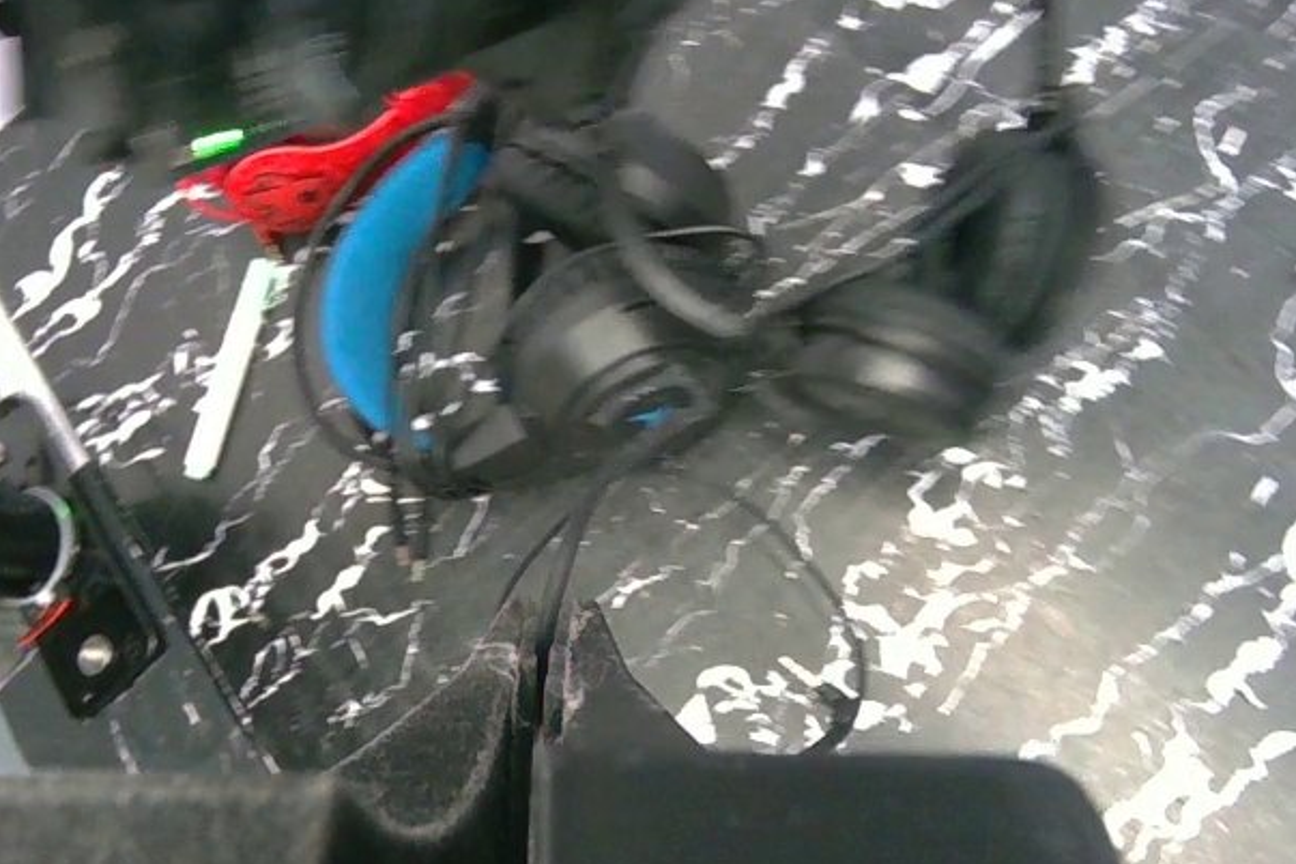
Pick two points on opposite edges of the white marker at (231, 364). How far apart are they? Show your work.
Physical span ≈ 12.5 cm
Opposite edges: (192, 479), (268, 261)
Apparent span = √((268 - 192)² + (479 - 261)²) = 231 px
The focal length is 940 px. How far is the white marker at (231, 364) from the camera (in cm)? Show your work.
Depth = focal length · physical span / apparent span = 940 · 12.5 / 231 = 50.9 cm
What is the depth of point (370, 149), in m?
0.445
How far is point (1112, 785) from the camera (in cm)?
34.6
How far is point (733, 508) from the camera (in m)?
0.408
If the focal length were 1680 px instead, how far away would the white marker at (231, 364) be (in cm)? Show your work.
Depth = focal length · physical span / apparent span = 1680 · 12.5 / 231 = 90.9 cm
